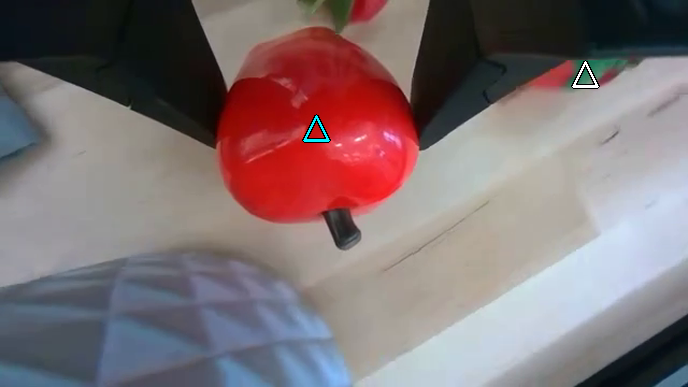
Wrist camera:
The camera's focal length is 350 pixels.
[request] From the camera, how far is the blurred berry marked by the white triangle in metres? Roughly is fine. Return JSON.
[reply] {"result_m": 0.13}
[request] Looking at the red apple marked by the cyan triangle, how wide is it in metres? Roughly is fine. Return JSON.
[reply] {"result_m": 0.05}
